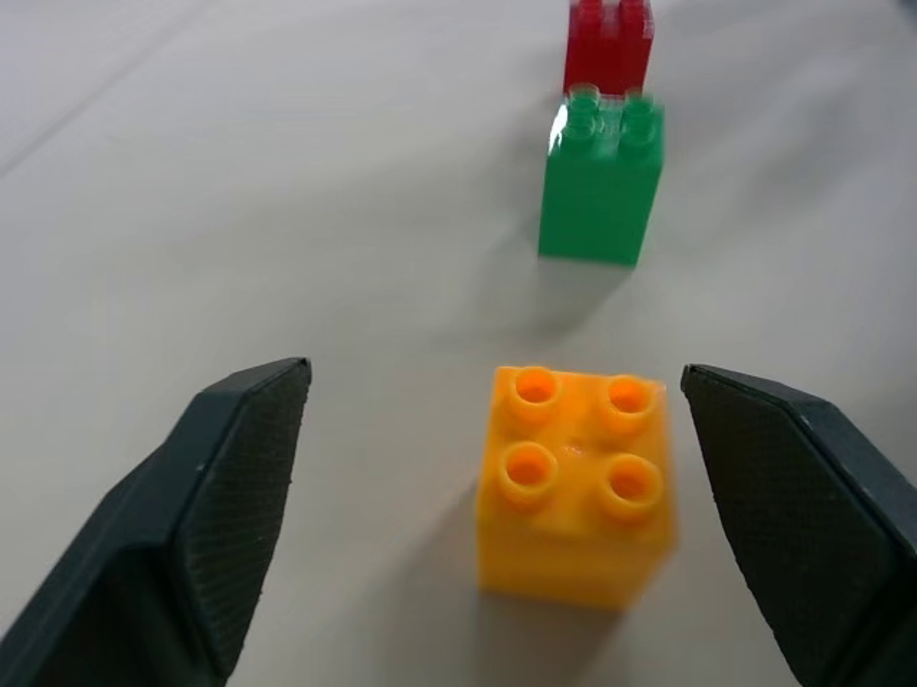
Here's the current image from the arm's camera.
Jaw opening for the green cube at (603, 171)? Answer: 1.3 inches
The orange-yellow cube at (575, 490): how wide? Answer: 1.2 inches
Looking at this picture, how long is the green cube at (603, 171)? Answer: 1.9 inches
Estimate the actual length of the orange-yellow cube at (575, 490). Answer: 1.8 inches
